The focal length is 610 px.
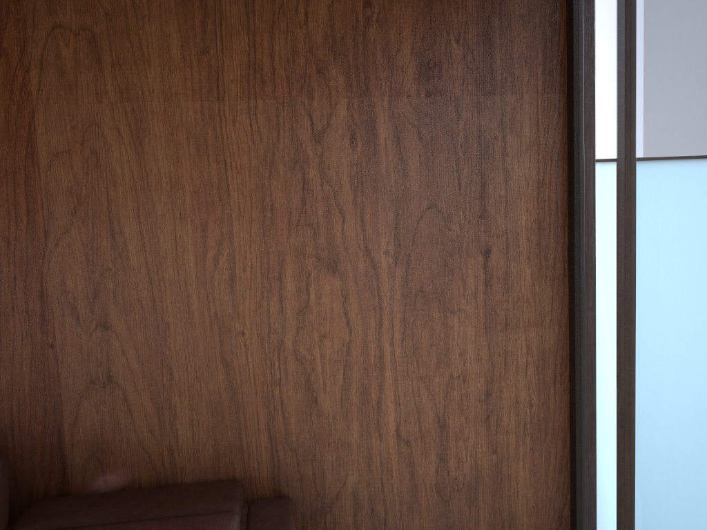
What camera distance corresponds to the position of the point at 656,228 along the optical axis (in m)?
1.61

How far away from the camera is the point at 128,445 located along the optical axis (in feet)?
6.39

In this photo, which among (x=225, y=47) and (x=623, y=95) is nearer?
(x=623, y=95)

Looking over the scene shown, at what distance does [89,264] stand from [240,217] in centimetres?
48

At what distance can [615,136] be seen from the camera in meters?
1.78

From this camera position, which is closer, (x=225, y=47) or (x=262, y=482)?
(x=225, y=47)

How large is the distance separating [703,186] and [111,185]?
5.32 ft

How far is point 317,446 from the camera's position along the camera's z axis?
203 centimetres

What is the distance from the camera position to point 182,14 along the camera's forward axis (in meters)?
1.85

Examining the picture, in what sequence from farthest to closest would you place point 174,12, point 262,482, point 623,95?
point 262,482 > point 174,12 > point 623,95

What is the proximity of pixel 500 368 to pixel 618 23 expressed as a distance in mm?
1128

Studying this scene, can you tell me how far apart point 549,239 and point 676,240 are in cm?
56

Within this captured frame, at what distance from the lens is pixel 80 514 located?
1779 mm

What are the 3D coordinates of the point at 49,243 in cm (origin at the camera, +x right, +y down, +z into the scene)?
(-95, -7, 186)

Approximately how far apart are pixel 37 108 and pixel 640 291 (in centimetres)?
182

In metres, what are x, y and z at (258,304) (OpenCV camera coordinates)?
(-0.34, 0.12, 1.96)

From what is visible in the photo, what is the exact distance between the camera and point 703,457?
1.48 metres

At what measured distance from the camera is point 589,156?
6.36 feet

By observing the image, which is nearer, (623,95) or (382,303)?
(623,95)

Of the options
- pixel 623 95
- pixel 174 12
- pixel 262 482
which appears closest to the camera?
pixel 623 95

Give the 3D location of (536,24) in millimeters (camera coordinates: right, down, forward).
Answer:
(565, -796, 1995)

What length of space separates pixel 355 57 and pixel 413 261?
67cm

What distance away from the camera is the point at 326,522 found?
2.06 meters
